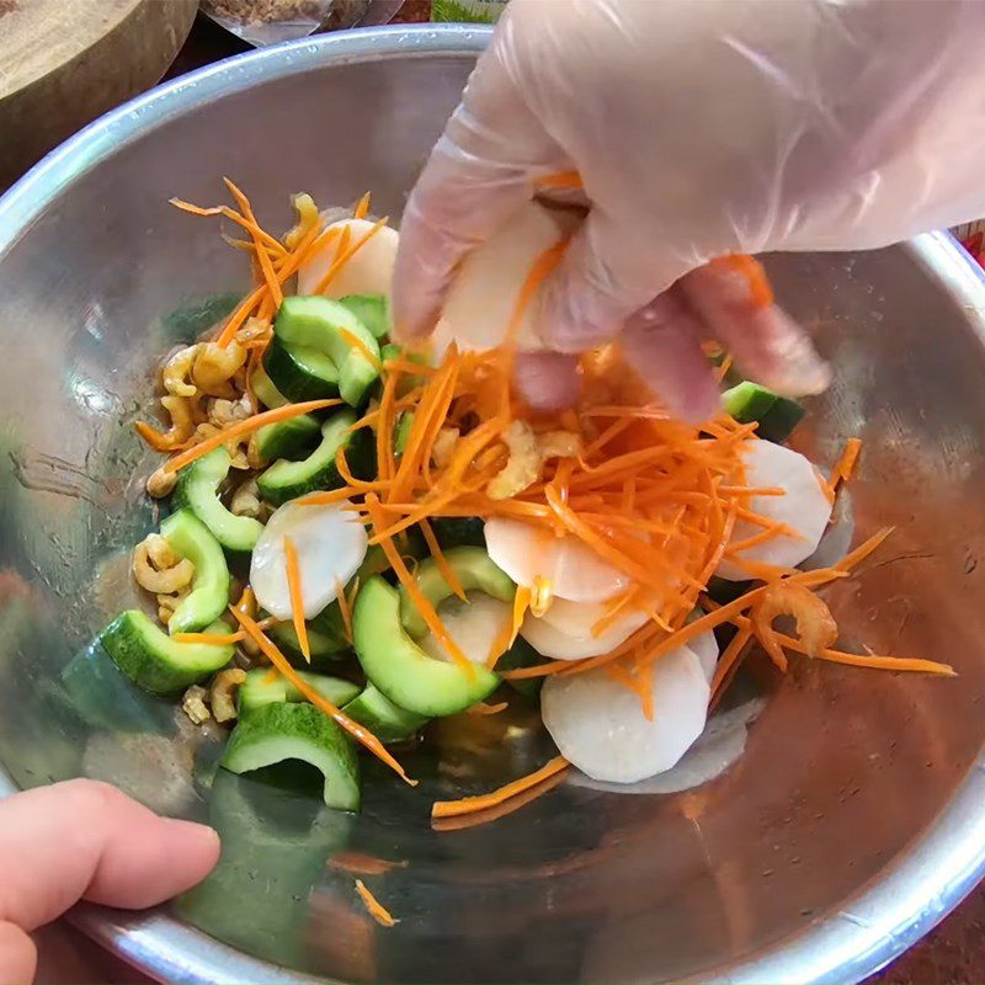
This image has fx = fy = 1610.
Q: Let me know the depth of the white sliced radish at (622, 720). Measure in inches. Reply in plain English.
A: The white sliced radish at (622, 720) lies at roughly 16.5 inches from the camera.
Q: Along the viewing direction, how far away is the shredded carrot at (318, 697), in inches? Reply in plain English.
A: From the lens, the shredded carrot at (318, 697) is about 16.4 inches away.
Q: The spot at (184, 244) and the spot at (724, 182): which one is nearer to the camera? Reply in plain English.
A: When the spot at (184, 244) and the spot at (724, 182) are compared by distance to the camera, the closer is the spot at (724, 182).
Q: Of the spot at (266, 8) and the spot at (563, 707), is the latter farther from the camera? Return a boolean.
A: false
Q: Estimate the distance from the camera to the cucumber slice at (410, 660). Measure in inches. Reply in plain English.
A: By my estimate, the cucumber slice at (410, 660) is 16.1 inches from the camera.
